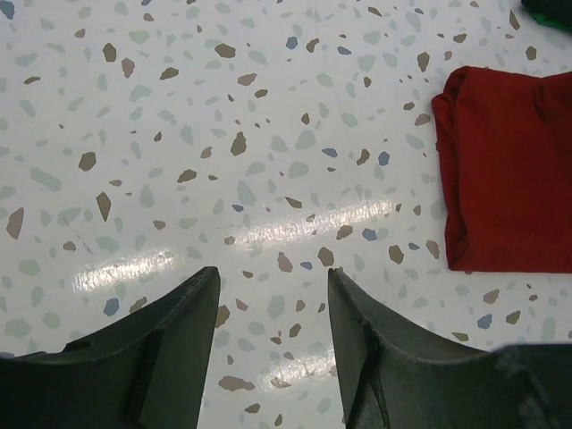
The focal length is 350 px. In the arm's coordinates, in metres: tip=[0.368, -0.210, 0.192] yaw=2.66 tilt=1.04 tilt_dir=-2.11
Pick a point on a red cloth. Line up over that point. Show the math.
Red cloth: at (503, 122)
Where the gripper would land: (258, 281)
Gap right in the image ≈ 0.231 m
Gap up in the image ≈ 0.151 m
Image right, in the arm's axes = (cos(yaw), sin(yaw)) = (cos(2.66), sin(2.66)) = (-0.886, 0.463)
Image up, in the arm's axes = (-sin(yaw), cos(yaw)) = (-0.463, -0.886)
Move = gap right · image right + gap up · image up = 0.231 · (-0.886, 0.463) + 0.151 · (-0.463, -0.886) = (-0.275, -0.027) m
Target = tip + move = (0.368, -0.210) + (-0.275, -0.027) = (0.093, -0.237) m
Distance to move = √((-0.275)² + (-0.027)²) = 0.276 m
Lined up already (within 0.02 m)? 0.276 ≥ 0.02, so no
